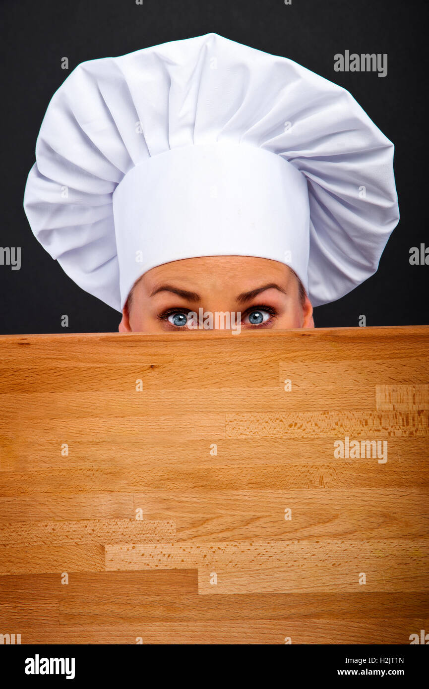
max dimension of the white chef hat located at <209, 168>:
11.4 inches
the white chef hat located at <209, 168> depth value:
31.8 inches
